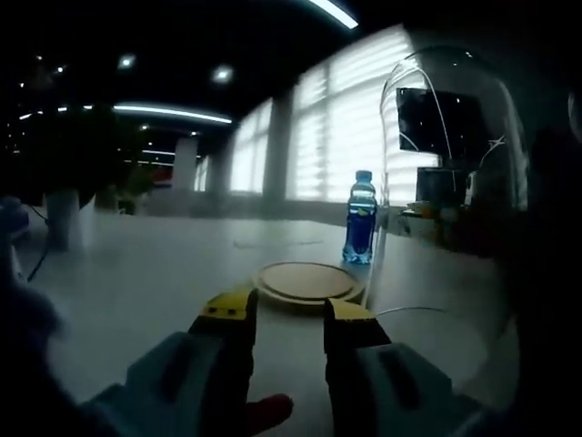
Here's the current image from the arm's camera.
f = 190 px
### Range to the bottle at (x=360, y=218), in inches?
16.3 inches

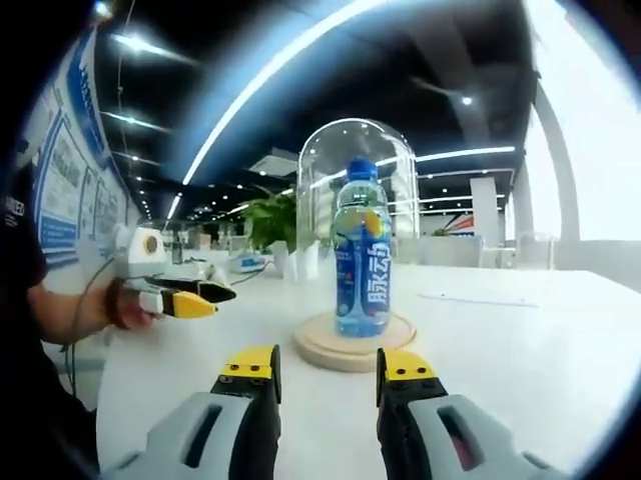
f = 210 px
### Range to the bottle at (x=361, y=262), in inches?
8.8 inches

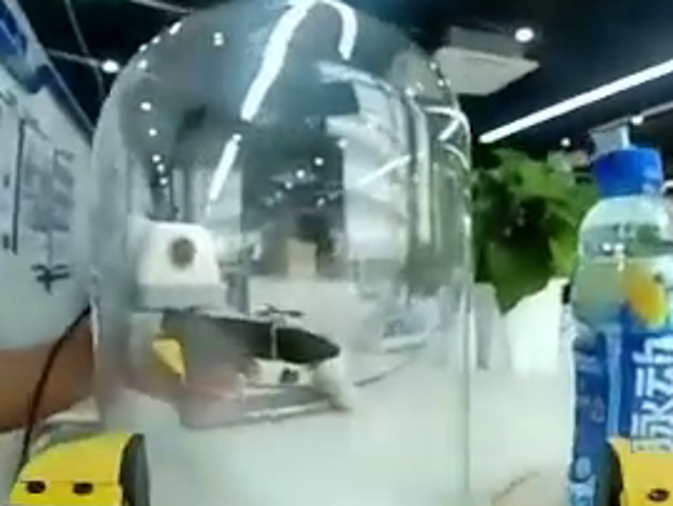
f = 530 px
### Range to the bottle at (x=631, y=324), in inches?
9.2 inches

